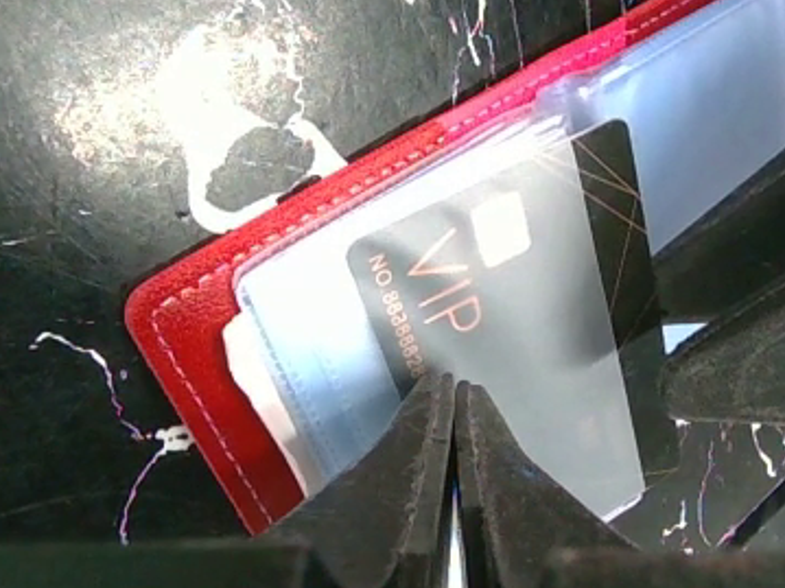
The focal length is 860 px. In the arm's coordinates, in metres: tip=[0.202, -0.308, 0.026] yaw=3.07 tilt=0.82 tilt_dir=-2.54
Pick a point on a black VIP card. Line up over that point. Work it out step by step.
Black VIP card: pixel (501, 278)
Spot straight below the gripper: (408, 373)
Gap right in the image ≈ 0.012 m
Gap up in the image ≈ 0.019 m
Image right, in the arm's axes = (cos(yaw), sin(yaw)) = (cos(3.07), sin(3.07)) = (-0.997, 0.072)
Image up, in the arm's axes = (-sin(yaw), cos(yaw)) = (-0.072, -0.997)
Move = gap right × image right + gap up × image up = 0.012 × (-0.997, 0.072) + 0.019 × (-0.072, -0.997) = (-0.013, -0.018) m
Target = tip + move = (0.202, -0.308) + (-0.013, -0.018) = (0.189, -0.326) m
Distance to move = √((-0.013)² + (-0.018)²) = 0.022 m
Lined up already (within 0.02 m)? 0.022 ≥ 0.02, so no
